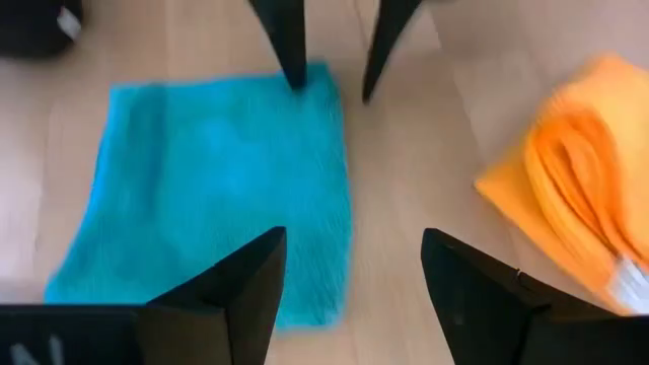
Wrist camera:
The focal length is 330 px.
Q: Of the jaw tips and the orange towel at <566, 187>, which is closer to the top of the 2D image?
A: the orange towel at <566, 187>
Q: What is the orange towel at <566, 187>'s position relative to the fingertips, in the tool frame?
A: 98 mm right, 5 mm up and 42 mm forward
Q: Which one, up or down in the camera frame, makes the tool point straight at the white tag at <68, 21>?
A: up
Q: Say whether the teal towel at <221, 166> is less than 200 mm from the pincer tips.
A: yes
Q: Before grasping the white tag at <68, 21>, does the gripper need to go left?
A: yes
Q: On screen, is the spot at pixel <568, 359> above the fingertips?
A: no
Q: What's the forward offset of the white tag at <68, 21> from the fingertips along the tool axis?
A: 170 mm
